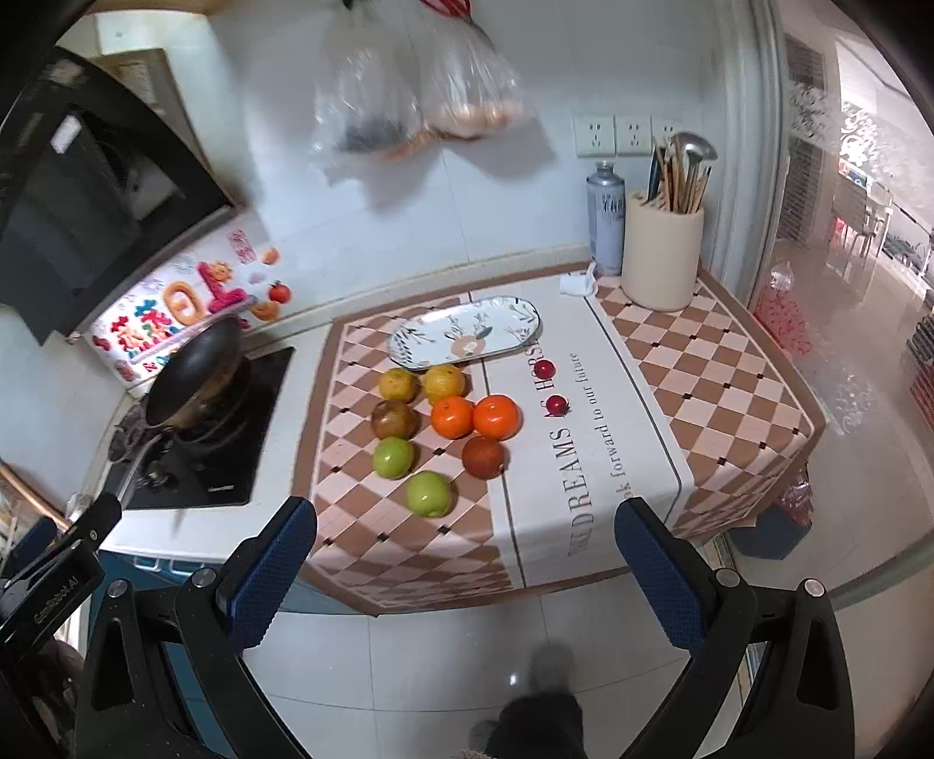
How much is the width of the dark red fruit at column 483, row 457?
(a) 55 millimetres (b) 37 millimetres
a
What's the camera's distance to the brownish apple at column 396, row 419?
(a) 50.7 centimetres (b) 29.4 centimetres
a
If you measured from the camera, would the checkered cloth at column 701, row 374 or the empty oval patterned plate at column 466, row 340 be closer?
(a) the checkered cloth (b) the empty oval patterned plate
a
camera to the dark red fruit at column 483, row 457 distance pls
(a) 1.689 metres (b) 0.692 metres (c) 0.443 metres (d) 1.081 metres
c
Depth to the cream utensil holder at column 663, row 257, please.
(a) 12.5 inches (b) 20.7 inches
b
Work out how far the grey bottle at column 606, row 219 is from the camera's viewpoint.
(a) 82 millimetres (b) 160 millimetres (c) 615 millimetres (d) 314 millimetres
c
